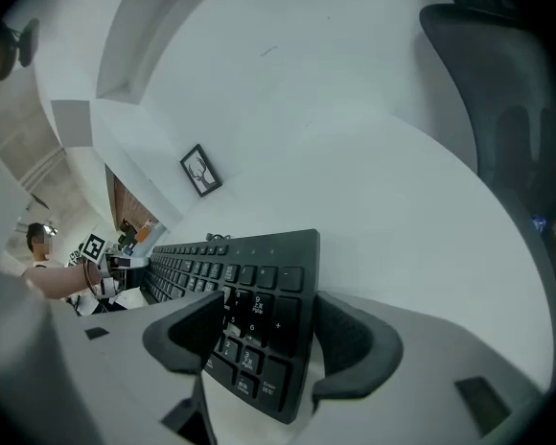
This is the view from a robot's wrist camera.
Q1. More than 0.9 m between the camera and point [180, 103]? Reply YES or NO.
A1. NO

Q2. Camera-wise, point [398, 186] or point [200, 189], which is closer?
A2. Point [398, 186]

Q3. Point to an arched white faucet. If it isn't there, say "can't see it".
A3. can't see it

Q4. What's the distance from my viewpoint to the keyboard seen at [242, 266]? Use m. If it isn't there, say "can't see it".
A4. About 0.114 m

